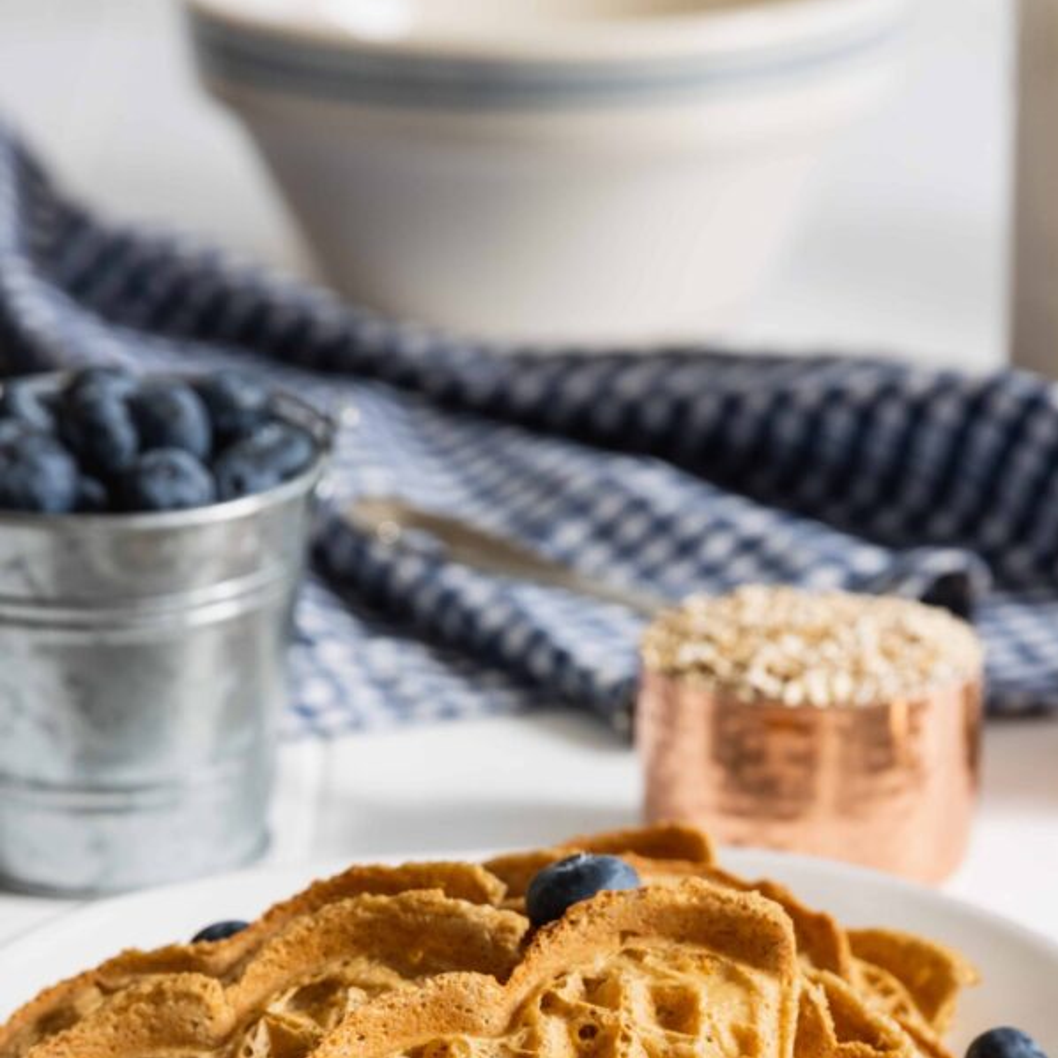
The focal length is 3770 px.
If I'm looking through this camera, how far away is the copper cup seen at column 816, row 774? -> Roughly 65.0 cm
